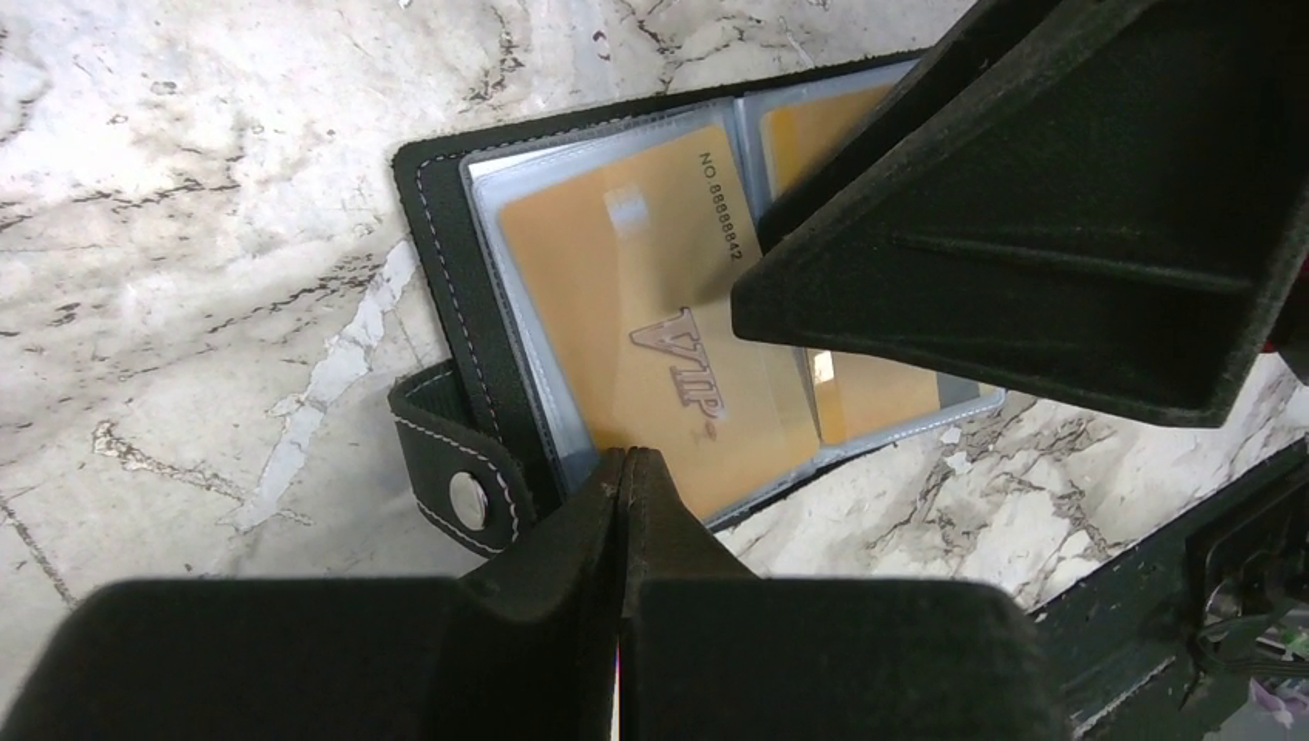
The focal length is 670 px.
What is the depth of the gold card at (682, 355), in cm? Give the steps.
True size ≈ 8.4 cm
Endpoints: (606, 164), (740, 499)
Size in pixels = √((740 - 606)² + (499 - 164)²) = 361 px
Depth = focal length · true size / size in pixels = 670 · 8.4 / 361 = 15.6 cm
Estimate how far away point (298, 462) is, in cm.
12.9
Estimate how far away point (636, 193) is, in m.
0.14
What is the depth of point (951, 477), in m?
0.22
